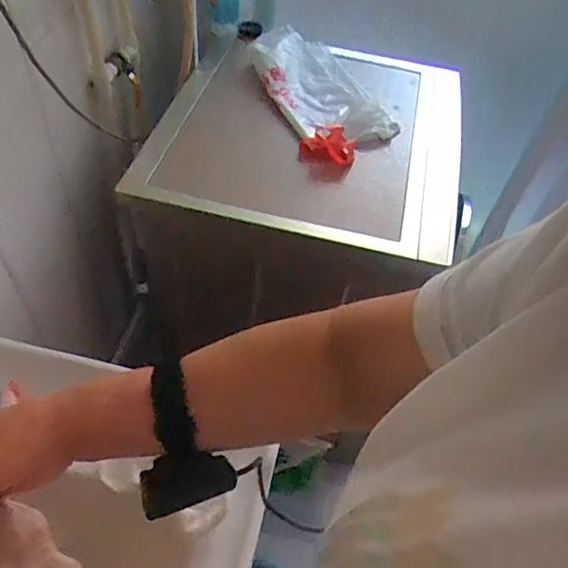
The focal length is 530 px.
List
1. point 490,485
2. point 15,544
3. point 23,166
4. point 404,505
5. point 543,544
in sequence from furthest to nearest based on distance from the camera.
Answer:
point 23,166 > point 15,544 > point 404,505 > point 490,485 > point 543,544

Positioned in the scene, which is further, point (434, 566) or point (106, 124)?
point (106, 124)

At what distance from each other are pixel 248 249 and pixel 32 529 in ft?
1.701

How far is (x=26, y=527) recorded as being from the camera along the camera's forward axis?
0.426 meters

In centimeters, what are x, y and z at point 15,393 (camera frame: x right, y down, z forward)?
(-35.1, 14.4, 69.4)

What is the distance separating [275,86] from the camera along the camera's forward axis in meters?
1.097

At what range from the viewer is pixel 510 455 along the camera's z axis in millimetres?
204

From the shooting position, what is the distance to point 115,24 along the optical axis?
1.023 metres

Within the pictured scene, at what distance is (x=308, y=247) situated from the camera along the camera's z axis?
0.836 m

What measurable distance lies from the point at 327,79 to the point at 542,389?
1.033 m

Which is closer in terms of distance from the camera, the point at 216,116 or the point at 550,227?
the point at 550,227

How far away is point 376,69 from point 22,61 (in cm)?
79.8

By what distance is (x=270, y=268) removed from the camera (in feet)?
2.837

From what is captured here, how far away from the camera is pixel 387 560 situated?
0.224m

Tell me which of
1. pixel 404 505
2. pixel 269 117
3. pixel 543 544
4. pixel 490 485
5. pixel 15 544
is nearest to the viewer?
pixel 543 544

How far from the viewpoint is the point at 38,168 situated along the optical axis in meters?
0.904

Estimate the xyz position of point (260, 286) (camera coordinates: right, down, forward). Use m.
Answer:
(-0.039, 0.004, 0.886)

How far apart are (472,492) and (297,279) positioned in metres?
0.664

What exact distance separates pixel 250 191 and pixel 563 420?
105.7 centimetres

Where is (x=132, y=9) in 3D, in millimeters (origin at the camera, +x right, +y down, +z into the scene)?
(-293, -530, 1025)

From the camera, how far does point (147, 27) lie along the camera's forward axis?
106.3 centimetres

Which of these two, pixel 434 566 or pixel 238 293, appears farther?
pixel 238 293

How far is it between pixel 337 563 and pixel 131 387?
0.198 meters
